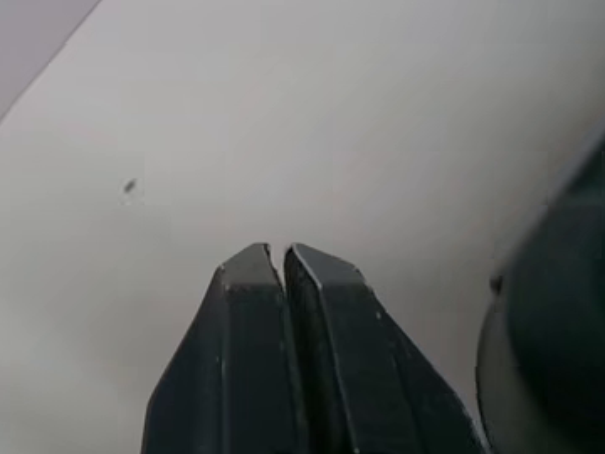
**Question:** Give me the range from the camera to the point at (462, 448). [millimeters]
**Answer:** From the viewpoint of this photo, the point at (462, 448) is 65 mm away.

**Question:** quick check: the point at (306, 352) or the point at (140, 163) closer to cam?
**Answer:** Between the point at (306, 352) and the point at (140, 163), the one that comes first in depth is the point at (306, 352).

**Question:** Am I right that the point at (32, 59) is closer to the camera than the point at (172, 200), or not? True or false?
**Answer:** false

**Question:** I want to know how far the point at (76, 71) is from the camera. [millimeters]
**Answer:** Relative to the camera, the point at (76, 71) sits at a depth of 185 mm.

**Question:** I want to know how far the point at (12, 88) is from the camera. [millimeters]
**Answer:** The depth of the point at (12, 88) is 187 mm.

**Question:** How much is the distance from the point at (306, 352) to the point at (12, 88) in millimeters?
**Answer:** The real-world distance between the point at (306, 352) and the point at (12, 88) is approximately 153 mm.

